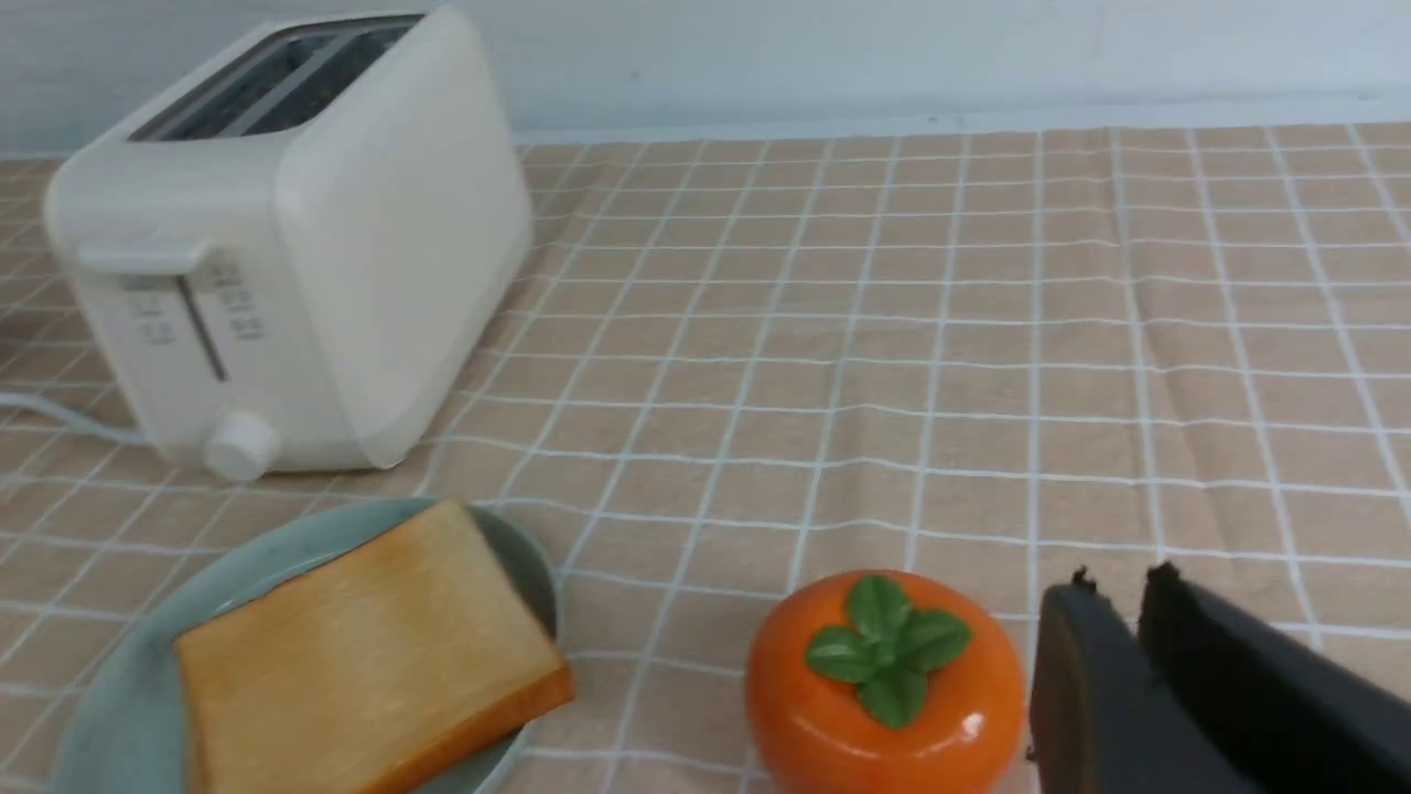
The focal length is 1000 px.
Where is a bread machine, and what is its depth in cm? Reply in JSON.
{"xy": [287, 244], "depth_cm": 39.7}
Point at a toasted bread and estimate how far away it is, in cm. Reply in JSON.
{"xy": [365, 652], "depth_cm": 36.2}
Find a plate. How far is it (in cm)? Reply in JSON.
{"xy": [279, 539], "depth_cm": 44.0}
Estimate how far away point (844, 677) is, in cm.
30.1
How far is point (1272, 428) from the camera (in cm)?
44.0
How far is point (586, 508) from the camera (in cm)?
45.6
